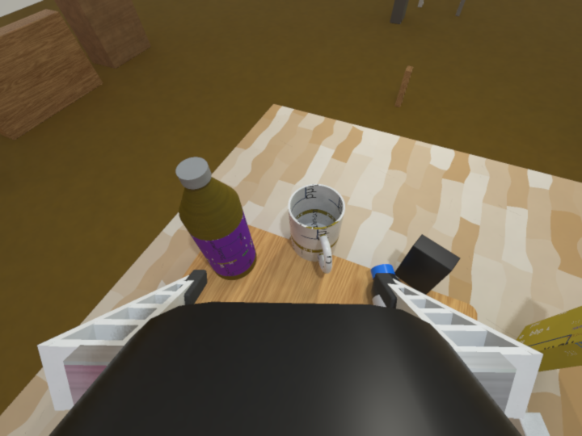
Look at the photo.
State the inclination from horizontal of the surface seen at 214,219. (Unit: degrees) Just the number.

61

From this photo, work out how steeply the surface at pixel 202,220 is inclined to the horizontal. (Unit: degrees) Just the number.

61

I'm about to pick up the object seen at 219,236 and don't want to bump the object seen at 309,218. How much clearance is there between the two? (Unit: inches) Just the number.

2.2

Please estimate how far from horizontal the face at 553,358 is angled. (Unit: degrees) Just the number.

90

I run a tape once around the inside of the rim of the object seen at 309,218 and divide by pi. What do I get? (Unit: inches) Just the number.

2.7

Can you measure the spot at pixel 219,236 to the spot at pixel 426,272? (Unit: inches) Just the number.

10.0

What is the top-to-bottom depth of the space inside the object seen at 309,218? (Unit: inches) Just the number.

3.6

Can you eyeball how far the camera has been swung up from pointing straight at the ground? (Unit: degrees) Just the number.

35

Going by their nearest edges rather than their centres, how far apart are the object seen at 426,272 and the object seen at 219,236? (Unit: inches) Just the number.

7.9

